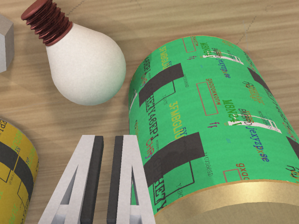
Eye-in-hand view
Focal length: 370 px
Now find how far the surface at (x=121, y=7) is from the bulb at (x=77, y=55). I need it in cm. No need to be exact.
4 cm
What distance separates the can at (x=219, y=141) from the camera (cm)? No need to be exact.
12 cm
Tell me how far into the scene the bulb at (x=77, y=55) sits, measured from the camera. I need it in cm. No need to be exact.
16 cm
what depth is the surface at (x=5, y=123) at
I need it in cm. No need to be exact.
21 cm
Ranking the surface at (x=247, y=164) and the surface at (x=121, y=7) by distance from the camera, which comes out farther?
The surface at (x=121, y=7)
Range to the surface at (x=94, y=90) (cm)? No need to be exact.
17 cm
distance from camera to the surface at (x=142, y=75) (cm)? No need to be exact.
18 cm
